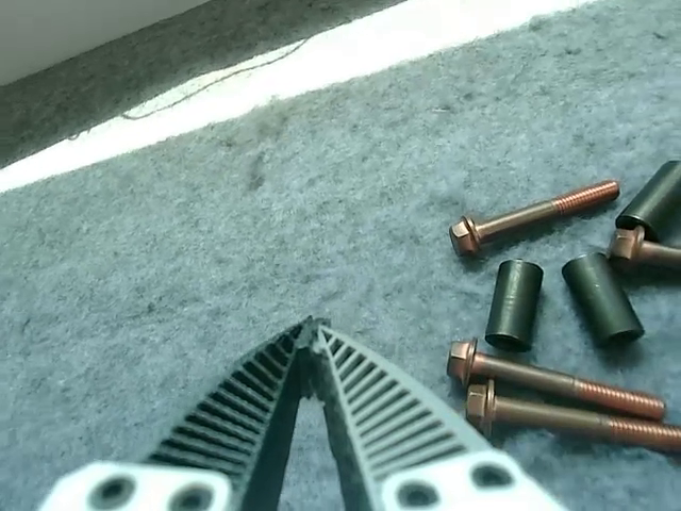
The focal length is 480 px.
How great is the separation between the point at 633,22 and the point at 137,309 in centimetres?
31.7

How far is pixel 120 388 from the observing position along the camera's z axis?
0.247 metres

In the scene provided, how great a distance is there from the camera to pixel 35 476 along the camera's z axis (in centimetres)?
23.8

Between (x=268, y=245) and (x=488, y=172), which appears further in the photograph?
(x=268, y=245)

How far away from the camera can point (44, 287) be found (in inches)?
11.91

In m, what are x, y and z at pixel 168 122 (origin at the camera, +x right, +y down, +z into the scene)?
(-0.124, -0.096, 0.347)

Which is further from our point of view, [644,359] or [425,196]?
[425,196]

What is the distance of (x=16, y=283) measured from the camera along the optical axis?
31.3cm

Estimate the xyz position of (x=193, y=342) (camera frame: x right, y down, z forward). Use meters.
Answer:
(-0.076, 0.045, 0.247)

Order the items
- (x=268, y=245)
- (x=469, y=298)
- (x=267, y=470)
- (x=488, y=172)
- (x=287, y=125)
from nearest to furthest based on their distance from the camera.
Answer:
(x=267, y=470) < (x=469, y=298) < (x=488, y=172) < (x=268, y=245) < (x=287, y=125)

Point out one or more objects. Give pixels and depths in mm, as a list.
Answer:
- bolts [553, 377]: 180 mm

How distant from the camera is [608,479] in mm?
166

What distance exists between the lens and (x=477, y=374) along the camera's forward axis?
0.186 m

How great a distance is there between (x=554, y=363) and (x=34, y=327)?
0.936ft

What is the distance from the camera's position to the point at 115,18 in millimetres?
423

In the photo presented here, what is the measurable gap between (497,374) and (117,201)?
0.864 ft

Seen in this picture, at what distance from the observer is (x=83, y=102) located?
0.398 metres

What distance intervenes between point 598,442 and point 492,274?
0.077 metres
